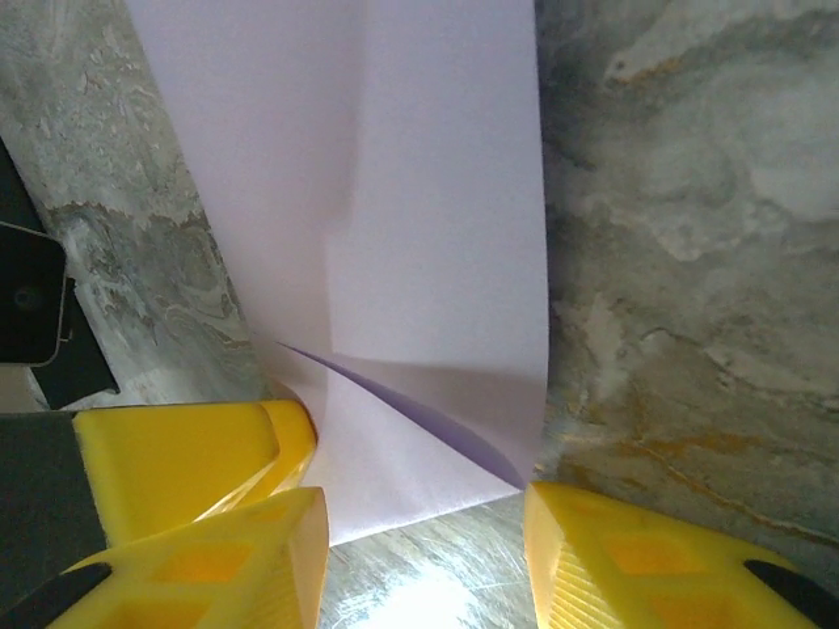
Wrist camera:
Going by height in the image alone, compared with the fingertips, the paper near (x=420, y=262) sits higher.
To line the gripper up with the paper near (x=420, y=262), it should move 0 centimeters to the left and 4 centimeters up.
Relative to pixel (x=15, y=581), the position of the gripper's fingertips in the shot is higher.
